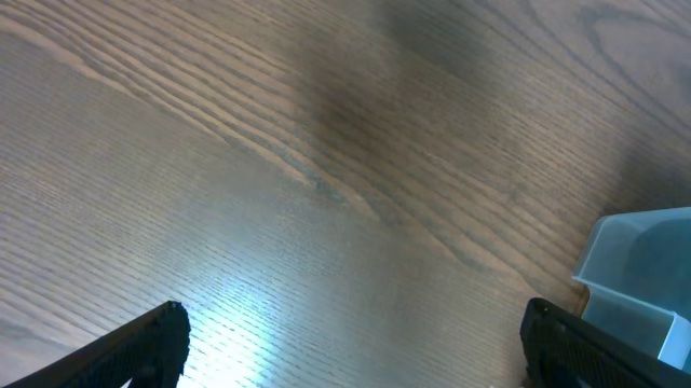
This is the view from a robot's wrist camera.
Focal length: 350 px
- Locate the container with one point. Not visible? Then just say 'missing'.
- 637,268
